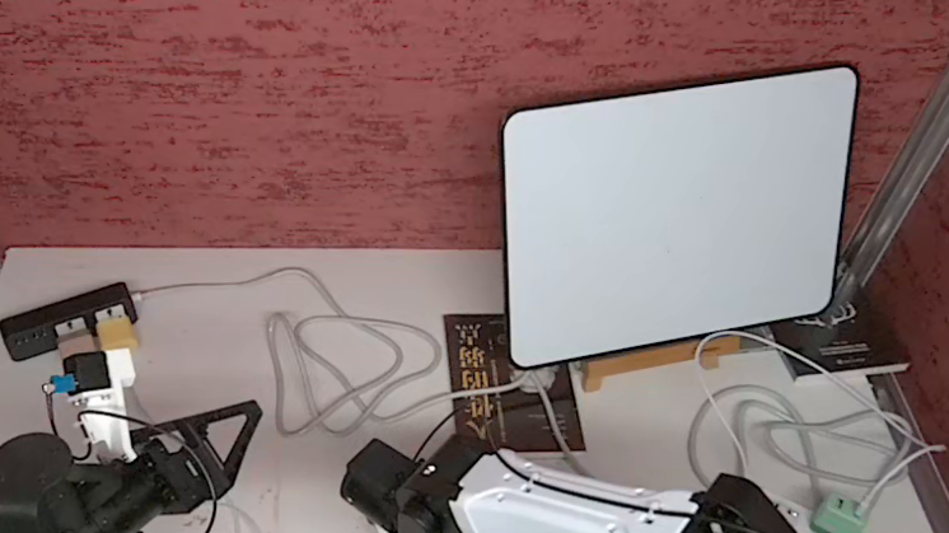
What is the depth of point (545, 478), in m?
0.64
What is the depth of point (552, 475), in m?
0.64
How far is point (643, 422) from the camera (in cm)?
107.0
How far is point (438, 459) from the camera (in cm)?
71.9
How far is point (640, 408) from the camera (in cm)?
108.8
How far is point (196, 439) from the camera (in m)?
0.70
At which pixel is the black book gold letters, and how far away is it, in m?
(534, 414), 1.069 m
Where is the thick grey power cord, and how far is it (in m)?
(283, 403), 1.094 m
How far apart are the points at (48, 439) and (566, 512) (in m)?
0.36
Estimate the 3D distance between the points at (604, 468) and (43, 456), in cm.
63.3
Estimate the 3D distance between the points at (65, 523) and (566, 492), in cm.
34.7
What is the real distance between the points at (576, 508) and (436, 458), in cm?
14.6
